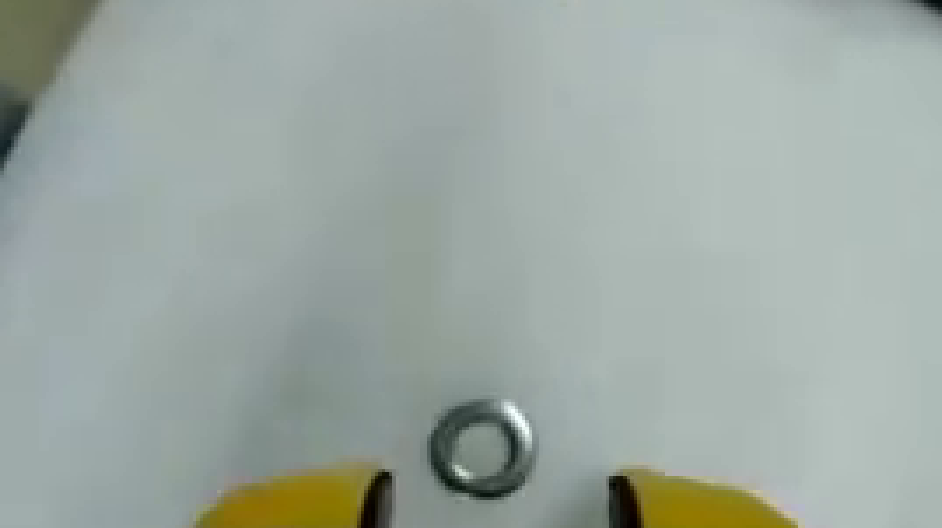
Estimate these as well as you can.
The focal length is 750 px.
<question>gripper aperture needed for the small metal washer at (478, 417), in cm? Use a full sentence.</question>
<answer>From the image, the width of the small metal washer at (478, 417) is estimated at 1.9 cm.</answer>
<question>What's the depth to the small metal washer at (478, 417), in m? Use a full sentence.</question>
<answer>The z-distance from the camera to the small metal washer at (478, 417) is 0.136 m.</answer>
